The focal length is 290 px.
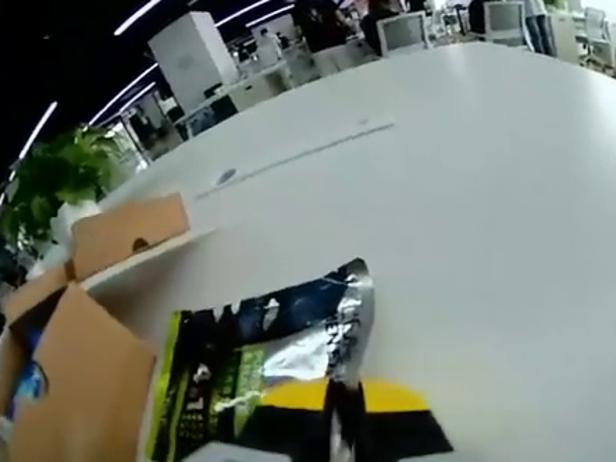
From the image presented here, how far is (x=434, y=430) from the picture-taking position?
66 mm

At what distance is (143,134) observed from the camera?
17.522ft

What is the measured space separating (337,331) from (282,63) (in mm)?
3232

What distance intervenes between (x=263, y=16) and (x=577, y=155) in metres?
6.793

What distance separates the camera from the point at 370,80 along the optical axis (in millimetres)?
601

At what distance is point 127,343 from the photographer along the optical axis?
16.8cm

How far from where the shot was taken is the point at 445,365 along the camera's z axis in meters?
0.114

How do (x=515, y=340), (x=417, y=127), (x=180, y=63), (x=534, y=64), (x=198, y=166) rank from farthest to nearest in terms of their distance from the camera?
1. (x=180, y=63)
2. (x=198, y=166)
3. (x=534, y=64)
4. (x=417, y=127)
5. (x=515, y=340)

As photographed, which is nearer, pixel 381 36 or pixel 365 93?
pixel 365 93

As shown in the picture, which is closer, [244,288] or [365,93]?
[244,288]

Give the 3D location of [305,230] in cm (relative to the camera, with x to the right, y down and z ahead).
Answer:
(-0.2, 0.0, 24.4)

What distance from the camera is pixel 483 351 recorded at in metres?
0.110

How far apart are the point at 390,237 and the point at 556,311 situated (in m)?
0.120

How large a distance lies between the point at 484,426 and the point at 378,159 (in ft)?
0.833

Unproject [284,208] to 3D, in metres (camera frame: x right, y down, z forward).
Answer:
(-0.023, -0.023, 0.289)

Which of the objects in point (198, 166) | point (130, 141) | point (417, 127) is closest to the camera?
point (417, 127)

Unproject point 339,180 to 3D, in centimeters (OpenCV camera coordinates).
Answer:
(3.1, -5.0, 28.4)

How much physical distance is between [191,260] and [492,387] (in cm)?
28.4

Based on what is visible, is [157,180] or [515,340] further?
[157,180]

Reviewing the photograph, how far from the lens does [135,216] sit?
0.210 meters

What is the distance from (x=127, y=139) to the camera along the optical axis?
17.388ft

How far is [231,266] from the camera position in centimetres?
25.0

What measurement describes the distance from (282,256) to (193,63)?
568.3 centimetres
